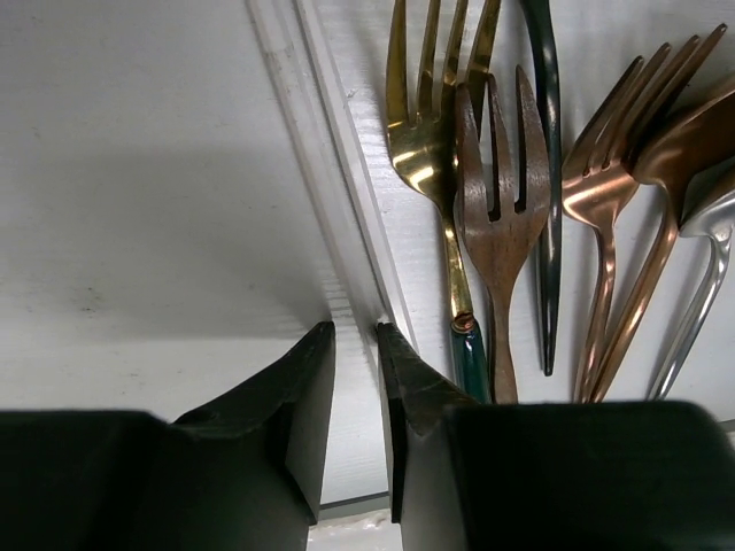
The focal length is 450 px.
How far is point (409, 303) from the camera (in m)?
0.15
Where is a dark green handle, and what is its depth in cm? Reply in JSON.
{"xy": [467, 349], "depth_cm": 16.1}
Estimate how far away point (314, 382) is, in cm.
10.0
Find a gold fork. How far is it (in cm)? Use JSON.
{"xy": [422, 149], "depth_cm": 11.1}
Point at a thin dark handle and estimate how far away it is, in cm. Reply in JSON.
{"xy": [547, 301], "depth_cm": 16.1}
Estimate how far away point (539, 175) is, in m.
0.11
